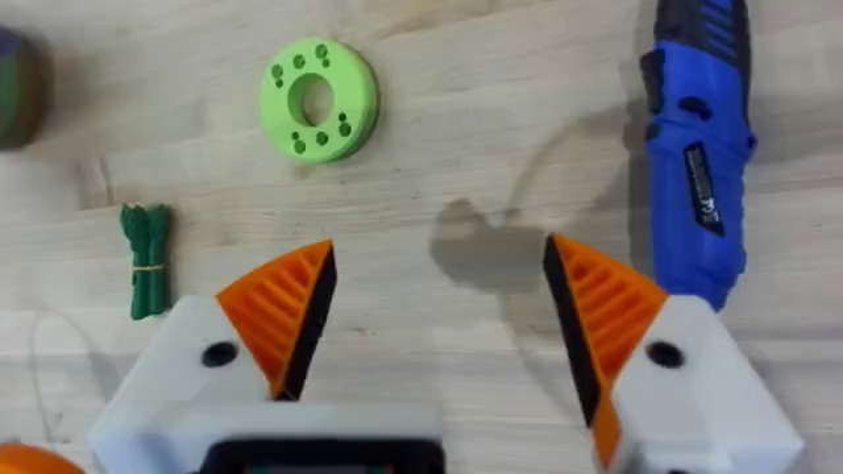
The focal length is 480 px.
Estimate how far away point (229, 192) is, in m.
0.398
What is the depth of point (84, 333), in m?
0.463
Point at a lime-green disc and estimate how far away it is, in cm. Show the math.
Pixel: (318, 58)
Edge pixels: (319, 38), (319, 162)
Apparent size = 162 - 38 = 124 px
Physical size ≈ 8.7 cm
Distance = focal length · physical size / apparent size = 480 · 8.7 / 124 = 33.7 cm
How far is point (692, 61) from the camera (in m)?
0.258
